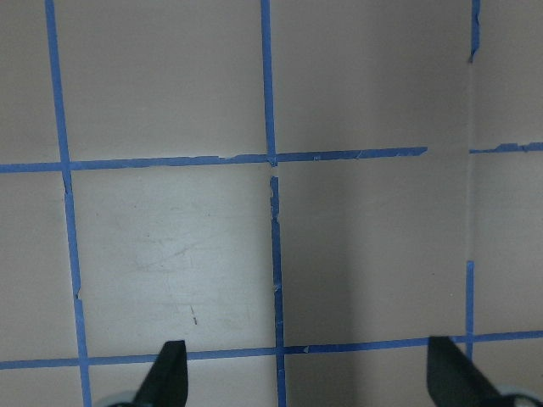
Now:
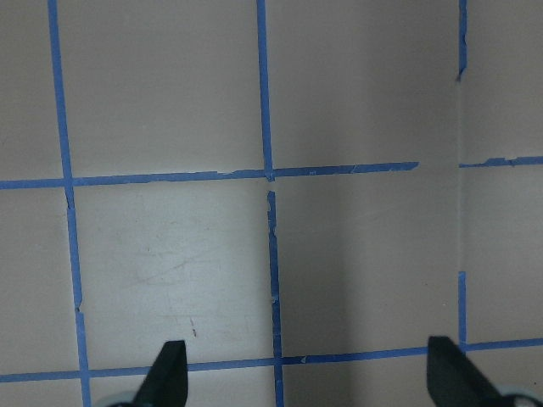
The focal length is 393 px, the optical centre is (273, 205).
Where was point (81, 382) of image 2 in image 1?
[80, 370]
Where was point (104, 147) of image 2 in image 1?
[102, 130]
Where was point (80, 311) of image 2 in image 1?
[78, 298]
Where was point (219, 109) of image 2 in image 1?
[220, 91]
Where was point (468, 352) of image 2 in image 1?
[475, 343]
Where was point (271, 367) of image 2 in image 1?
[273, 356]
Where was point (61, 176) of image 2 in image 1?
[58, 160]
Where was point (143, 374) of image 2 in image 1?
[143, 364]
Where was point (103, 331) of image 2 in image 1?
[103, 318]
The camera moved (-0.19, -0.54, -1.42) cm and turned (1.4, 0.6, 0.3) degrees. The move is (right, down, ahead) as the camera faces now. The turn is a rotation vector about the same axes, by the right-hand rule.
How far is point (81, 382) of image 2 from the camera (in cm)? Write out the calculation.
Match in image 1: (80, 370)
Lens distortion: small
Corrected for the turn = (80, 370) rotated by (-1.4, -0.6, -0.3) degrees = (74, 383)
Parallax in x = 74 − 81 = -7 px, too small to triangulate
Estimated depth ≈ 49.3 cm
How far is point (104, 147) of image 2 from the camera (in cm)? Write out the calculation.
Match in image 1: (102, 130)
Lens distortion: small
Corrected for the turn = (102, 130) rotated by (-1.4, -0.6, -0.3) degrees = (97, 140)
Parallax in x = 97 − 104 = -7 px, too small to triangulate
Estimated depth ≈ 47.0 cm
